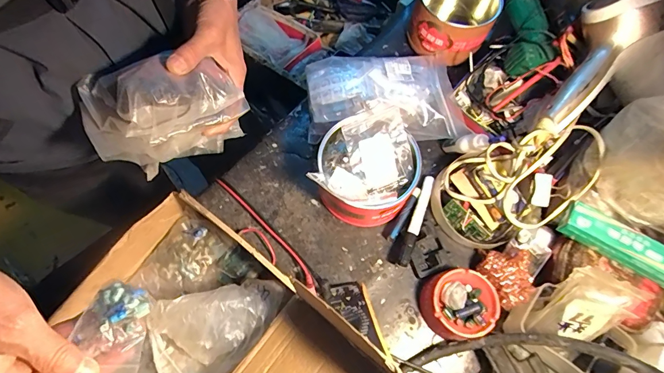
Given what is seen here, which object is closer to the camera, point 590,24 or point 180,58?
point 180,58

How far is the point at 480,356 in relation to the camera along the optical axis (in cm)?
45.9

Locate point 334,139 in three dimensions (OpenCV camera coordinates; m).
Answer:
(0.003, -0.063, 0.499)

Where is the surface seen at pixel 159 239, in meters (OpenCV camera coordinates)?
(-0.225, 0.069, 0.487)

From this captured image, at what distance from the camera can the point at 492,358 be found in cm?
43.7

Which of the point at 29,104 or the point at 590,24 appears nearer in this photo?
the point at 29,104

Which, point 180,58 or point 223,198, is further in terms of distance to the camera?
point 223,198

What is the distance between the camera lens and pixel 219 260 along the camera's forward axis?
47.1 centimetres

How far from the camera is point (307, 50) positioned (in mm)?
774

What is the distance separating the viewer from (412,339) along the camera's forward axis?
0.472 m

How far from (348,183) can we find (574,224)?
0.270 m

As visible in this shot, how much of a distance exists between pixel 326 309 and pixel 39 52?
352 mm

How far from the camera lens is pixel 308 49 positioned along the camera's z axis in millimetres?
777

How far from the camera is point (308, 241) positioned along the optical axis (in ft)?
1.675

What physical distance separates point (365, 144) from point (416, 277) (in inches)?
7.54

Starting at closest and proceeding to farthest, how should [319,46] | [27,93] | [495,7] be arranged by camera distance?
[27,93] < [495,7] < [319,46]

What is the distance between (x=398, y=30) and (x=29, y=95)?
22.57 inches

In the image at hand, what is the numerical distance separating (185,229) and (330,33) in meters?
0.587

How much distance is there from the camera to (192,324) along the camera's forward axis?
403mm

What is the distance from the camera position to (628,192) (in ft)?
1.391

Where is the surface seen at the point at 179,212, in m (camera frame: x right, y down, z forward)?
(-0.196, 0.033, 0.480)

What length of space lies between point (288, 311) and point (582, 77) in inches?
17.77

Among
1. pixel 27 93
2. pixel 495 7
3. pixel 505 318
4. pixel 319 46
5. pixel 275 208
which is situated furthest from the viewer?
pixel 319 46
